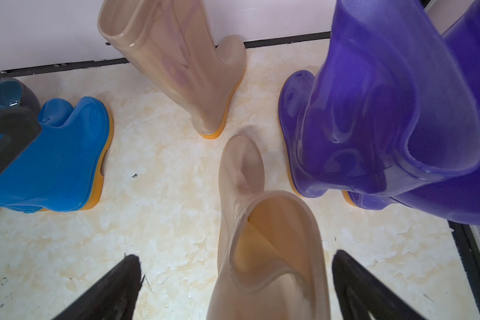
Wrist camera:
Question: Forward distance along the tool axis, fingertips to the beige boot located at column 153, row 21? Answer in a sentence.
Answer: The fingertips would draw level with the beige boot located at column 153, row 21 after a forward move of 0.162 m.

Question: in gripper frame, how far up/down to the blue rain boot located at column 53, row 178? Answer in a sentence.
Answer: In the tool frame, the vertical correction needed to align with the blue rain boot located at column 53, row 178 is 0.093 m down.

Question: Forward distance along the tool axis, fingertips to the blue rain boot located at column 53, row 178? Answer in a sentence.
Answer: The fingertips would draw level with the blue rain boot located at column 53, row 178 after a forward move of 0.208 m.

